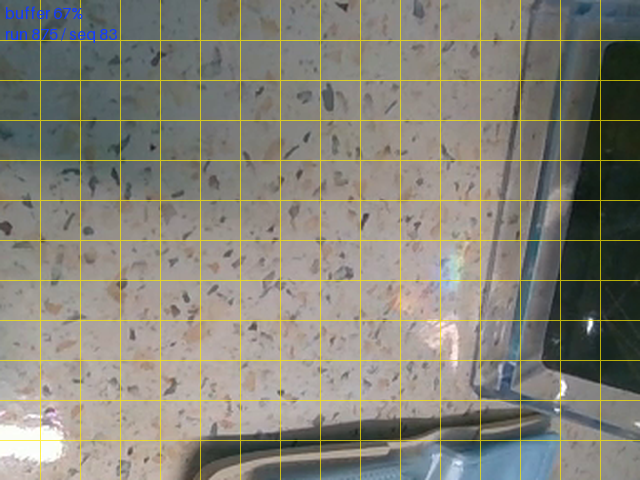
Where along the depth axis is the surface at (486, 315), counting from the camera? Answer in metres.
0.198
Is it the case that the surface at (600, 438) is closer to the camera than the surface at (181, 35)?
No.
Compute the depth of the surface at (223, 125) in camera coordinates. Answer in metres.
0.120
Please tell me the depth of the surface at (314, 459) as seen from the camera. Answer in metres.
0.162
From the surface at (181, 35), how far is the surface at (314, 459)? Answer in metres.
0.099
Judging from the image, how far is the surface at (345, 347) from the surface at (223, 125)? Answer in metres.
0.065
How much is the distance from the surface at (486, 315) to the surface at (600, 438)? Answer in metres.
0.124
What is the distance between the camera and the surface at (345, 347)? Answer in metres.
0.162
